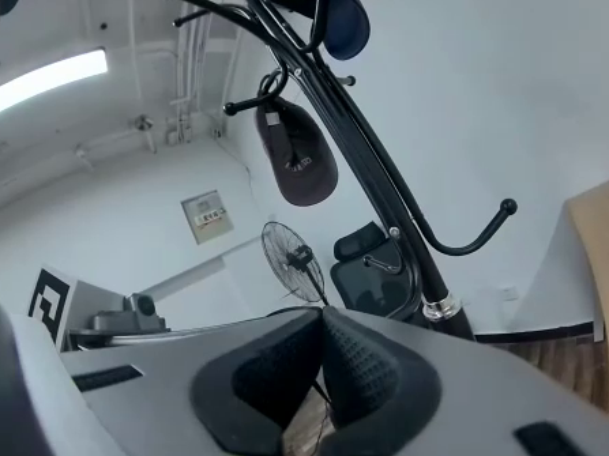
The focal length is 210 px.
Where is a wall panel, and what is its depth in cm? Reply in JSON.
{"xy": [210, 214], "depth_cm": 235.3}
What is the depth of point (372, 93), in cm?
105.7
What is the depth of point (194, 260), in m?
2.082
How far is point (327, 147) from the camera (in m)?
0.448
